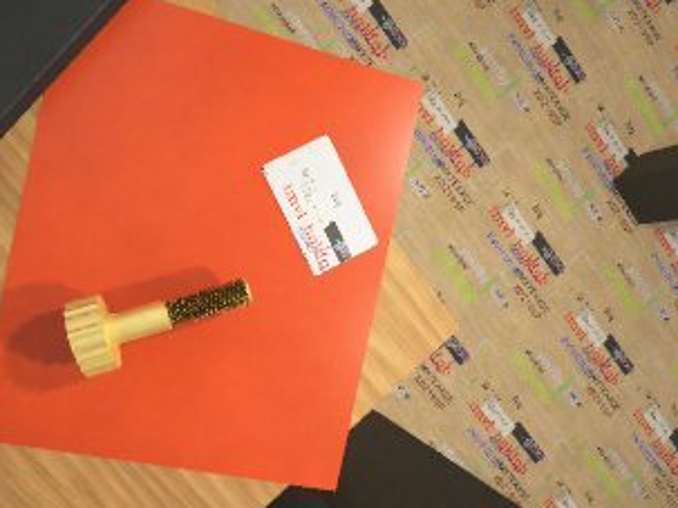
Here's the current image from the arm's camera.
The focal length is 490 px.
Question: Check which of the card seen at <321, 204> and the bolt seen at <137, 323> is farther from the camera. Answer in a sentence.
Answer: Of the card seen at <321, 204> and the bolt seen at <137, 323>, the more remote from the camera is the card.

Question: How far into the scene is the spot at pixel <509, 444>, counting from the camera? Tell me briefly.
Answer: The depth of the spot at pixel <509, 444> is 1454 mm.

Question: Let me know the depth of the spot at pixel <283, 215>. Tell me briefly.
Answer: The spot at pixel <283, 215> sits 350 mm from the camera.

